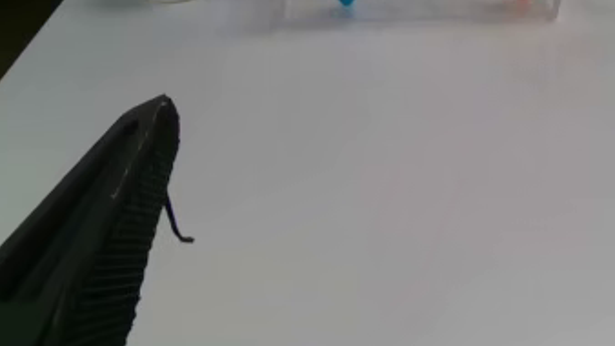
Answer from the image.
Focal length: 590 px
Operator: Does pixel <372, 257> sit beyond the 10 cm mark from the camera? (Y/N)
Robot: Y.
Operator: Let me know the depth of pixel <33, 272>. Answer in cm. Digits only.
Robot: 7.9
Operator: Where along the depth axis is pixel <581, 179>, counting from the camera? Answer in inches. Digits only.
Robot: 13.2
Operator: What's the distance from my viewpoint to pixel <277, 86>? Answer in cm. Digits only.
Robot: 42.1
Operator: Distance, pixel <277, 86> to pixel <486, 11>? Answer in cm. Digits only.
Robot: 19.3
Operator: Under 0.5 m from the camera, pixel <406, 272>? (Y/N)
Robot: Y.
